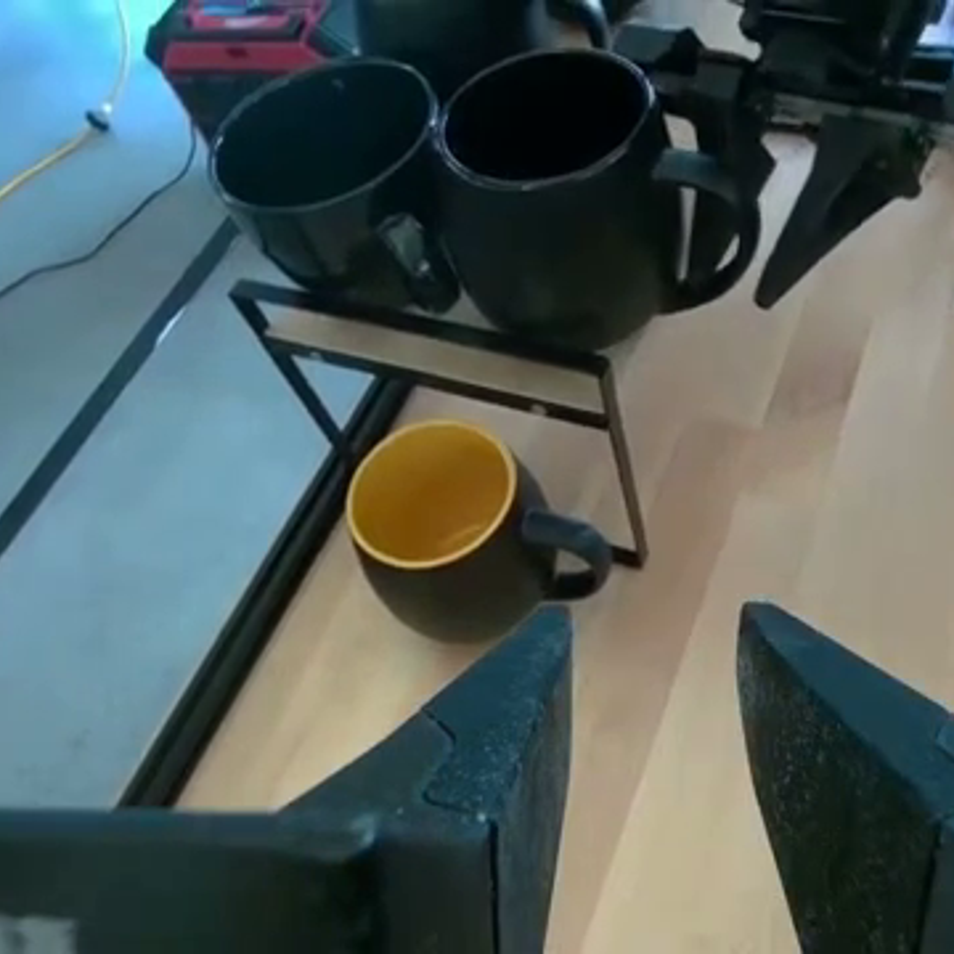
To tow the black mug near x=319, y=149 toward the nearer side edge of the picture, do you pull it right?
No
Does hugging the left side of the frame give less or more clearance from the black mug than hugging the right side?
Less
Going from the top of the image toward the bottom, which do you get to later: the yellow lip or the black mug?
The yellow lip
